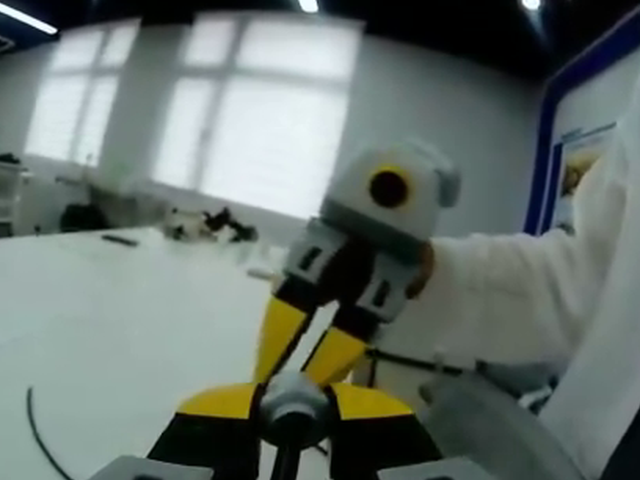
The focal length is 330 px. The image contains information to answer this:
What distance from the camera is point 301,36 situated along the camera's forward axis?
2.386 metres

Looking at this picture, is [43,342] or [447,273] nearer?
[447,273]

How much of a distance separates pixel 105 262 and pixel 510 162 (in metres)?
2.698

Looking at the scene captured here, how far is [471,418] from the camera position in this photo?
26.8cm

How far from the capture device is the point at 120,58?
2549 millimetres

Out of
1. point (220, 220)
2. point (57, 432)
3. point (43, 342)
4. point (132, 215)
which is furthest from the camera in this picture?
point (132, 215)

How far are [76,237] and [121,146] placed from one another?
6.533 feet

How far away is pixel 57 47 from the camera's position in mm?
2597

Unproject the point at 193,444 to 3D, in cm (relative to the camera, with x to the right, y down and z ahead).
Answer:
(-3.0, 5.2, 6.7)

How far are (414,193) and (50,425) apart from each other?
0.487 meters

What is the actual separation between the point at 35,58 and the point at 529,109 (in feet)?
18.403

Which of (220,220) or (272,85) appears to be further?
(272,85)

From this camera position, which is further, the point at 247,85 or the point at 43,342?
the point at 247,85

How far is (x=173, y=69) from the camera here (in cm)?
251.7

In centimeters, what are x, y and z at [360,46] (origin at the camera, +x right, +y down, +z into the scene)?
(34.9, -154.7, 233.3)

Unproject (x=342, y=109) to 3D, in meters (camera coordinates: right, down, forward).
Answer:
(0.188, -1.007, 2.423)

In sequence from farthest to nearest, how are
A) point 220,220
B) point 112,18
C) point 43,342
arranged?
point 112,18
point 220,220
point 43,342

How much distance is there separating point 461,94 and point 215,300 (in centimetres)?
238.0

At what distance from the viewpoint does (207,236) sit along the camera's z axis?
1.761 metres

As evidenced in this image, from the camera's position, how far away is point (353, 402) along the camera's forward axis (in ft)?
0.303

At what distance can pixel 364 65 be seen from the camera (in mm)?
2352

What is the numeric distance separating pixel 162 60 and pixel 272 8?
112.4 cm

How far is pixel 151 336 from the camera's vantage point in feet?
1.997
